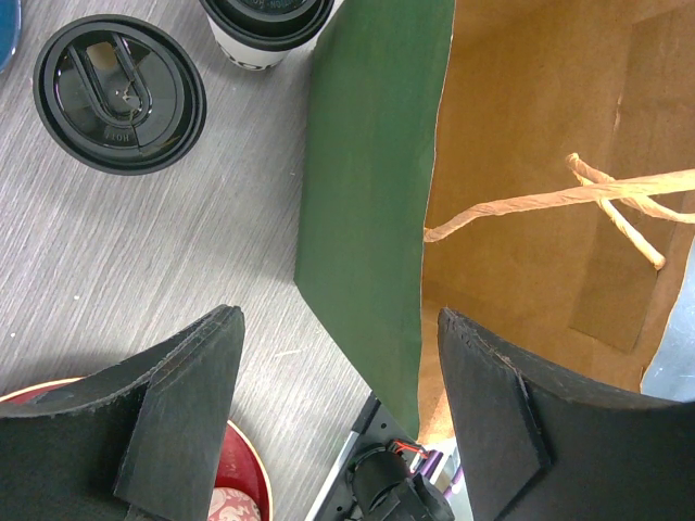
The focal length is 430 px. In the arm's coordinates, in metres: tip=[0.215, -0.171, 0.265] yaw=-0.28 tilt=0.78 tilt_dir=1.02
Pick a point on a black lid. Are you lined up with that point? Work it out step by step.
Black lid: pixel (119, 91)
Going straight down, the gripper lands at: (270, 246)
Gap right in the image ≈ -0.092 m
Gap up in the image ≈ 0.100 m
Image right, in the arm's axes = (cos(yaw), sin(yaw)) = (cos(-0.28), sin(-0.28)) = (0.961, -0.276)
Image up, in the arm's axes = (-sin(yaw), cos(yaw)) = (0.276, 0.961)
Move = gap right × image right + gap up × image up = -0.092 × (0.961, -0.276) + 0.100 × (0.276, 0.961) = (-0.061, 0.121) m
Goal = tip + move = (0.215, -0.171) + (-0.061, 0.121) = (0.154, -0.050) m
Distance to move = √((-0.061)² + 0.121²) = 0.136 m
Lined up (within 0.02 m)? 0.136 ≥ 0.02, so no
